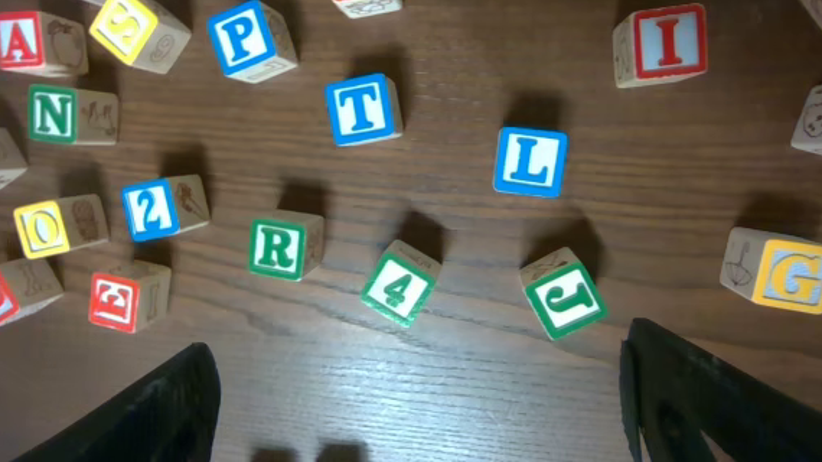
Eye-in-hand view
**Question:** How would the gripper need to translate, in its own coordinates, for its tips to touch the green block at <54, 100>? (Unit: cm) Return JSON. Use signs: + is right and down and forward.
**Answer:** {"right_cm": -19.1, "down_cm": -1.6, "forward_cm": 17.6}

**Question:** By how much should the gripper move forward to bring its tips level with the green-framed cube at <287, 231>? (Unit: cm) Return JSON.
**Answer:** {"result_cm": 13.7}

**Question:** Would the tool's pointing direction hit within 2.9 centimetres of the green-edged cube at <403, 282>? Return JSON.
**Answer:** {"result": false}

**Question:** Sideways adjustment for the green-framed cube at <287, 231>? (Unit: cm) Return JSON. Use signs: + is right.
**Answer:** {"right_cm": -6.1}

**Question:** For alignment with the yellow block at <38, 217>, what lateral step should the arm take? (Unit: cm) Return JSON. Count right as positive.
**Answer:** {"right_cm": -20.7}

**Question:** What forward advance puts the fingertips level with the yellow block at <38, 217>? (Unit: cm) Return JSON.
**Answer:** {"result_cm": 15.8}

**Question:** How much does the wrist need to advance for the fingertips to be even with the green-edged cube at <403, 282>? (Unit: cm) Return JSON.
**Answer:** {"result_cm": 12.2}

